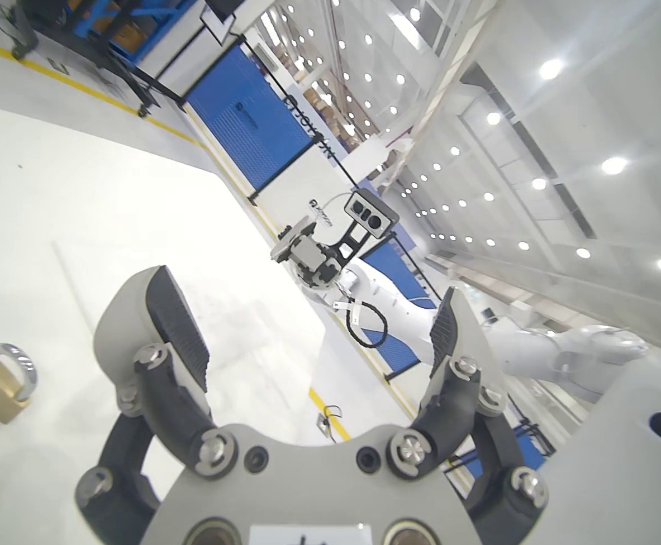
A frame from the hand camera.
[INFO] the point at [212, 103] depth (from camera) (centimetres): 305.2
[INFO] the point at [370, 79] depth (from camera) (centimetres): 581.5
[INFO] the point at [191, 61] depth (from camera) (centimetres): 274.8
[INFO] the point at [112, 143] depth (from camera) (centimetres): 43.0
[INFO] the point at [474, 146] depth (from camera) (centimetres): 476.5
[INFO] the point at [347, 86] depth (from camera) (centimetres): 601.3
